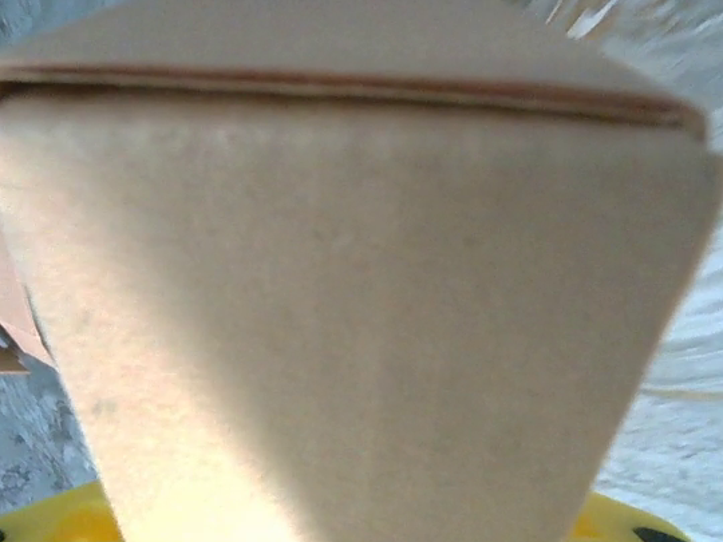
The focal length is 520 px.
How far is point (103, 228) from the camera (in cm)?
4.1
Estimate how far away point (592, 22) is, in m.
0.101
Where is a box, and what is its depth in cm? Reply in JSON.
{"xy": [338, 303], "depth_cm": 4.4}
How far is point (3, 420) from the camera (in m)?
0.535
